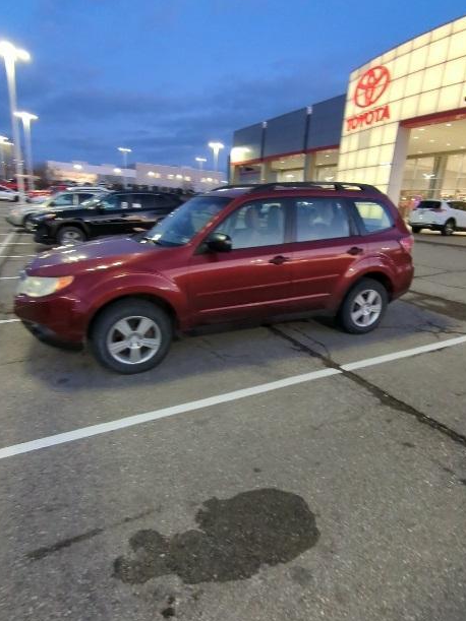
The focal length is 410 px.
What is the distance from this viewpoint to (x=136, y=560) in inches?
80.2

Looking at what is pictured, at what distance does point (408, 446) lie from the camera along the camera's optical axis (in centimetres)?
299

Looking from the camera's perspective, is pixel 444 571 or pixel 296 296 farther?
pixel 296 296

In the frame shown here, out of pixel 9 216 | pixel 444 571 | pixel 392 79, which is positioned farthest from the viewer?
pixel 392 79

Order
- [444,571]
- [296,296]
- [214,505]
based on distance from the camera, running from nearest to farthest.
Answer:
1. [444,571]
2. [214,505]
3. [296,296]

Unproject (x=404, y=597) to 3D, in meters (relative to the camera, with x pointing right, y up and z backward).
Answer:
(0.78, -1.30, -1.88)

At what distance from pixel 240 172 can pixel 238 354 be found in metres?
53.1

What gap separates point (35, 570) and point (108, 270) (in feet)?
8.14

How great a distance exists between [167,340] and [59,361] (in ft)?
3.88

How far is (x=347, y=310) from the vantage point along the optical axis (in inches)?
203

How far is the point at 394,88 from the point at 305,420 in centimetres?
2627

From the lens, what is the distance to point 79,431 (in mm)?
3107

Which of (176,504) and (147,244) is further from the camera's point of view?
(147,244)

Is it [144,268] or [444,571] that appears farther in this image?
[144,268]

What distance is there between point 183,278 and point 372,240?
255cm

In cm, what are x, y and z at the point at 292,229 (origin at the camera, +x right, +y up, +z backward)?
(68, 93, -470)

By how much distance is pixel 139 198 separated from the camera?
12.1 metres

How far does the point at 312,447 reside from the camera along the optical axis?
296 cm

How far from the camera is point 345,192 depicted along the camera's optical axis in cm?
515

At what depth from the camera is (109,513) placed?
2.34 m

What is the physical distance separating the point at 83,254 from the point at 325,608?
355cm

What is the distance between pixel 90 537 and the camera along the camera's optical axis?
218cm

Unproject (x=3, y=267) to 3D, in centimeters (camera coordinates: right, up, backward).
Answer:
(-536, 100, -968)
